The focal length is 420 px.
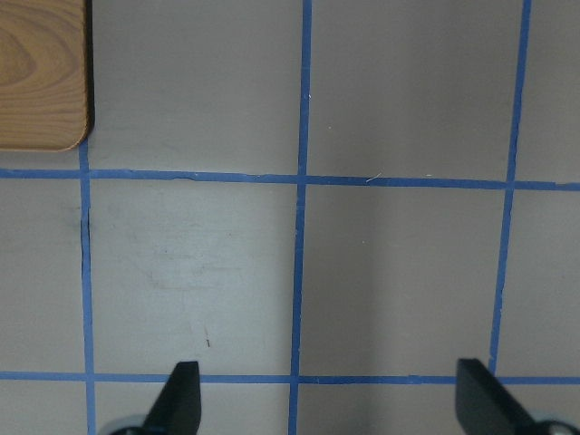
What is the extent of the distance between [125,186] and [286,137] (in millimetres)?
188

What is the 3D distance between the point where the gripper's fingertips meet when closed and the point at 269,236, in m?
0.325

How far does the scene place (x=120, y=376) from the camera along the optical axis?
49.5 cm

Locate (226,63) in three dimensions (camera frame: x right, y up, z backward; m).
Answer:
(-0.074, 0.166, -0.456)

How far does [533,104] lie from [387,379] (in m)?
0.362

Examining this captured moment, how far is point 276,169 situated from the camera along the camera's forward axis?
1.549 feet

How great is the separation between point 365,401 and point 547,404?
230 mm

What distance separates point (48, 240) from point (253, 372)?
0.280m

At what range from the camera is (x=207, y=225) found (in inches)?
18.77

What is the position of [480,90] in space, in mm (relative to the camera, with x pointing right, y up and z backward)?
(209, 142, -469)

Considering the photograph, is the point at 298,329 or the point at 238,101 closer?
the point at 238,101

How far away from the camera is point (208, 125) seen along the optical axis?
463 mm

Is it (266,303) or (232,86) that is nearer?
(232,86)

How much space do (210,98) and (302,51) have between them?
112 mm

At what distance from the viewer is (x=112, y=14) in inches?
17.53

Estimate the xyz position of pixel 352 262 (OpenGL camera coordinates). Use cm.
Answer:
(6.9, -5.3, -48.9)

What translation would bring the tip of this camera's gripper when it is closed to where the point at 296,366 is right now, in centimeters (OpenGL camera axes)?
(-0.8, -12.1, -34.1)

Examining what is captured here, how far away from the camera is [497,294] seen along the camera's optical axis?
0.500m

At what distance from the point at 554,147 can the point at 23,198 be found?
60.4 centimetres

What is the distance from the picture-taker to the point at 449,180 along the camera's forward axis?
48.0cm

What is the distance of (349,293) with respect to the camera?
493 millimetres

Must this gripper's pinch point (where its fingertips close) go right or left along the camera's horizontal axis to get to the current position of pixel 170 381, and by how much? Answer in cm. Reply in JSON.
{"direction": "left", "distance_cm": 5.0}

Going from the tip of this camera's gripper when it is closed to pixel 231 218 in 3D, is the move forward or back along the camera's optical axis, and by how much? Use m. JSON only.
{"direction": "forward", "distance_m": 0.317}

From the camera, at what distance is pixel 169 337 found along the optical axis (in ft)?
1.612
